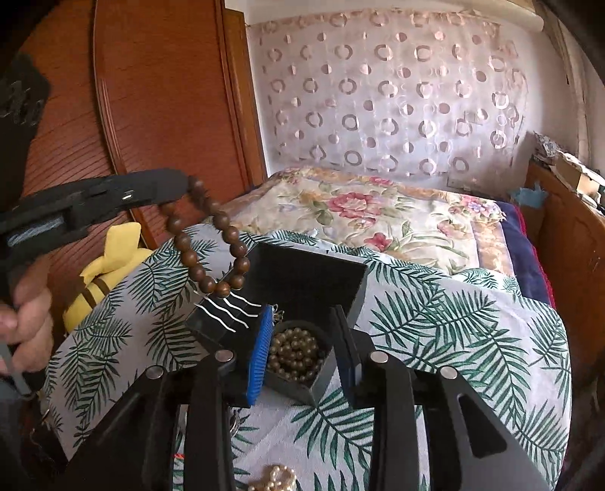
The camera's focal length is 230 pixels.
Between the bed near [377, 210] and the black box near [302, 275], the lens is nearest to the black box.
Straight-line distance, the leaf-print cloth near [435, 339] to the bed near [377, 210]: 84.9 cm.
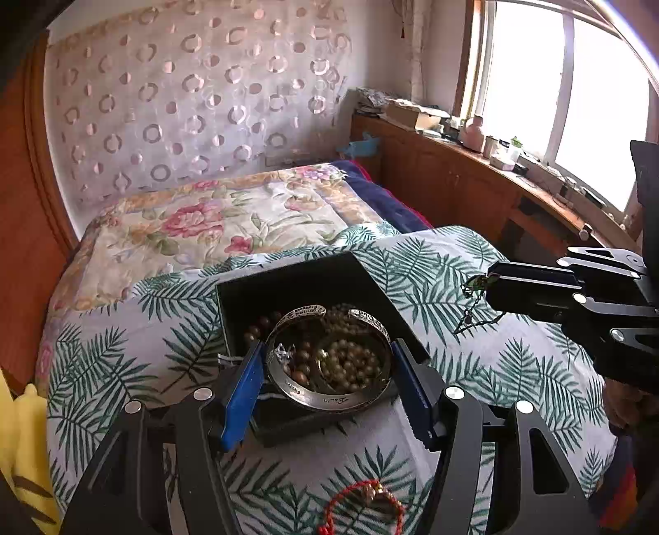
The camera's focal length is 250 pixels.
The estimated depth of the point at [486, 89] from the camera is 118.6 cm.
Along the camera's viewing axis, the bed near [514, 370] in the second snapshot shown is 21.0 cm out.
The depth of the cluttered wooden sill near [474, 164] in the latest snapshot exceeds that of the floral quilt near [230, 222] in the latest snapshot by 22.6 cm.
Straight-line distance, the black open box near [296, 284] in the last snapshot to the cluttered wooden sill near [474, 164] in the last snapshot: 133.5 cm.
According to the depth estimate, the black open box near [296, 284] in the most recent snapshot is 22.4 cm from the camera.
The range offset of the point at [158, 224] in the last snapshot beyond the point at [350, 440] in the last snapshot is 66.7 cm.
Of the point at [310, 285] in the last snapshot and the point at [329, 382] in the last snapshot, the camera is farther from the point at [310, 285] in the last snapshot.
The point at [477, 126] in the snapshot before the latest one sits 118.7 cm from the camera.
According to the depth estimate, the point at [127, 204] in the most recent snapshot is 88.7 cm from the camera.
